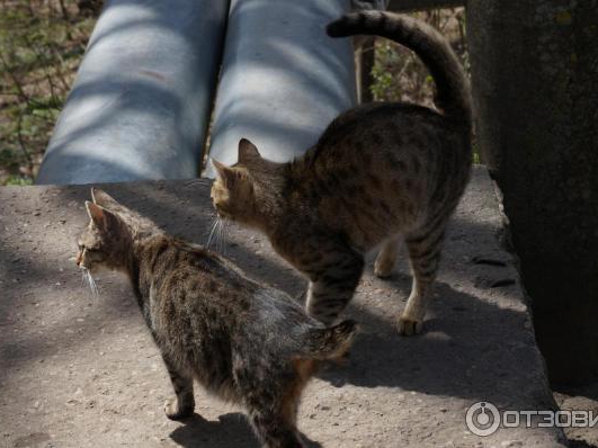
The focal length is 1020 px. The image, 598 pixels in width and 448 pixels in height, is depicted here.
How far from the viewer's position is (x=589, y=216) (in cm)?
561

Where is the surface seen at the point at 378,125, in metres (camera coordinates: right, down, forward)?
(0.36, -0.44, 4.55)

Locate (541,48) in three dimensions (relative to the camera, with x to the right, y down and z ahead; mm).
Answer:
(1254, -907, 5285)

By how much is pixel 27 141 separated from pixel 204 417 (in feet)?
23.4

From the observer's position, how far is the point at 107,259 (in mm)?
4330

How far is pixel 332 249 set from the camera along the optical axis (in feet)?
14.8

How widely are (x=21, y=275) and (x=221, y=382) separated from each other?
176 centimetres

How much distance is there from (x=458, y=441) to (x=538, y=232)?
2.21m

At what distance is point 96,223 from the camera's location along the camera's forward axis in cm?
429

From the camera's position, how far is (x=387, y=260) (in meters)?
4.98

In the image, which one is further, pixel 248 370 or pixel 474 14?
pixel 474 14

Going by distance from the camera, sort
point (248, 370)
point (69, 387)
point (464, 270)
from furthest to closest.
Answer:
point (464, 270) > point (69, 387) > point (248, 370)

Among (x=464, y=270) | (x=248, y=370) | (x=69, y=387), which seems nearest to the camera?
(x=248, y=370)

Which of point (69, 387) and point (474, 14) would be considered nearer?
point (69, 387)

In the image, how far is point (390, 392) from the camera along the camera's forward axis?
4.12m

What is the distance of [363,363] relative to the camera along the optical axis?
14.3 ft

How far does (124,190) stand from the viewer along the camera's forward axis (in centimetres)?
558

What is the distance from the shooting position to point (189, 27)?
6.78 metres

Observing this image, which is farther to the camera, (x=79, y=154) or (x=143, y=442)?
(x=79, y=154)

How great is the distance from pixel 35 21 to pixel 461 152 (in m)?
9.14

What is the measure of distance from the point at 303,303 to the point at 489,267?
3.12 feet

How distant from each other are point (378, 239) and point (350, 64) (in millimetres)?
2367

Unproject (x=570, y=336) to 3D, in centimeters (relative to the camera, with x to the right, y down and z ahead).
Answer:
(157, 65, 589)
